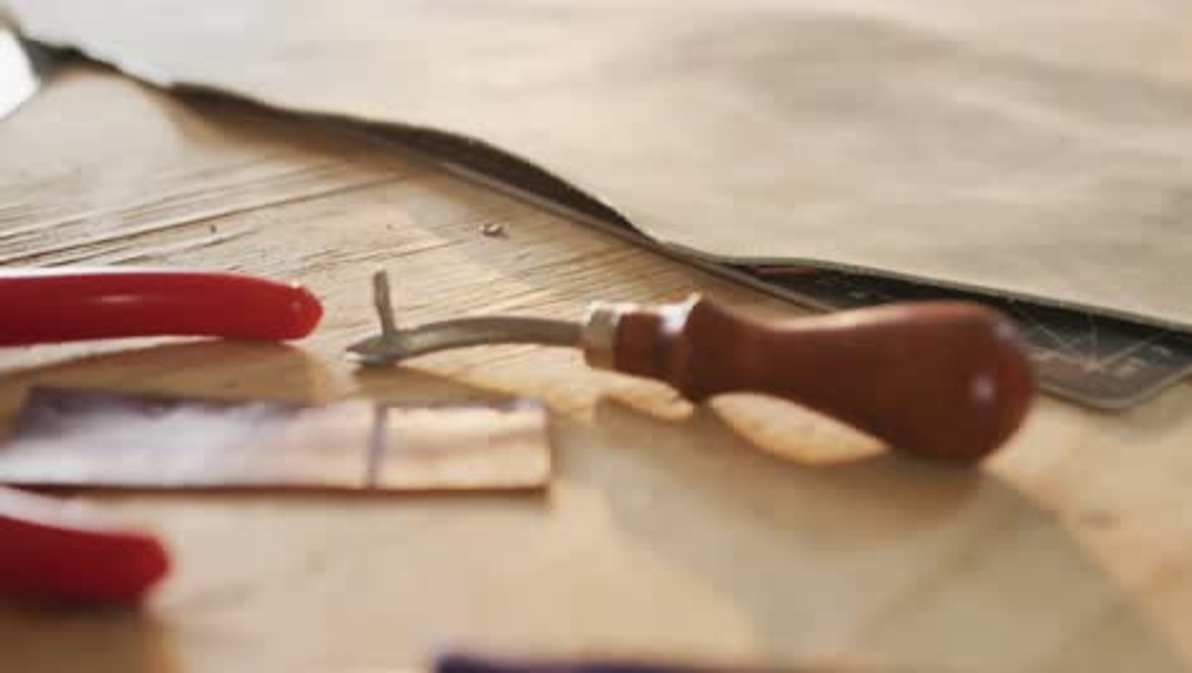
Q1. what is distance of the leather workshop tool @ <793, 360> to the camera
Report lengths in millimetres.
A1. 429

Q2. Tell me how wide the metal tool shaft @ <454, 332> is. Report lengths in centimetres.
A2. 0.6

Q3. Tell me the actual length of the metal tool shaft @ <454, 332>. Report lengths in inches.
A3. 2.0

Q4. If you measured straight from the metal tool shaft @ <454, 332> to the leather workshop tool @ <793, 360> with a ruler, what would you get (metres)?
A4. 0.084

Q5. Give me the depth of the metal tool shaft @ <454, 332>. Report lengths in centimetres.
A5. 47.6

